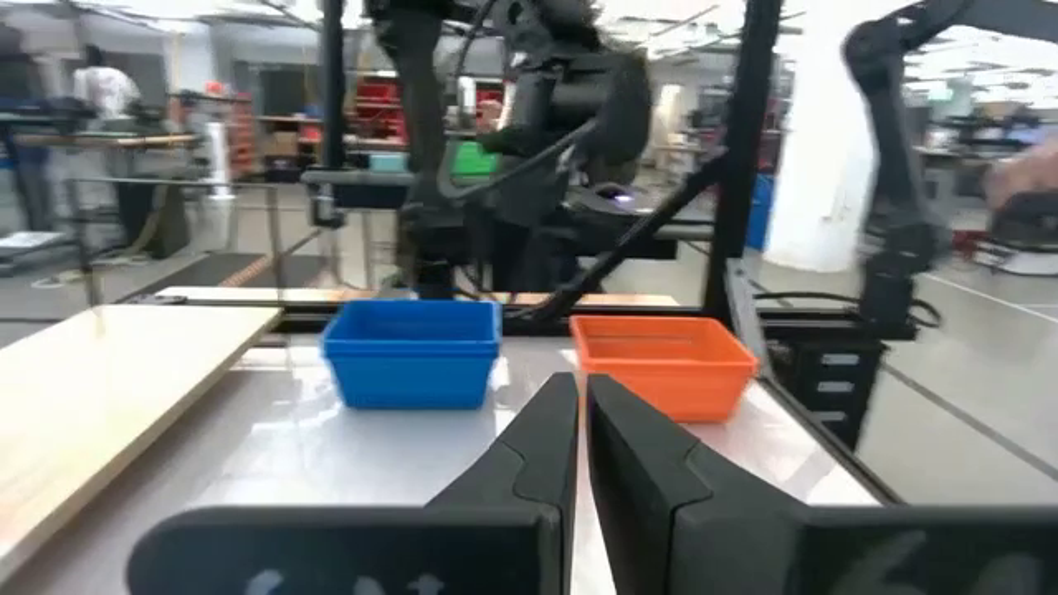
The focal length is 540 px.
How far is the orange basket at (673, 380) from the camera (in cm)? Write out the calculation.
Physical span ≈ 14.7 cm
Edge pixels: (581, 367), (755, 371)
Span in pixels = sqrt((755 - 581)^2 + (371 - 367)^2) = 174 px
Distance from the camera = focal length * physical span / span in pixels = 540 * 14.7 / 174 = 45.6 cm
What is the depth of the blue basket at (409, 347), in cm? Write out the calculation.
Physical span ≈ 14.3 cm
Edge pixels: (324, 353), (496, 353)
Span in pixels = 496 - 324 = 172 px
Distance from the camera = focal length * physical span / span in pixels = 540 * 14.3 / 172 = 44.9 cm
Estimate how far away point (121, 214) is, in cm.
324.2
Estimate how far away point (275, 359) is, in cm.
55.5
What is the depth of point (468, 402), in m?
0.481
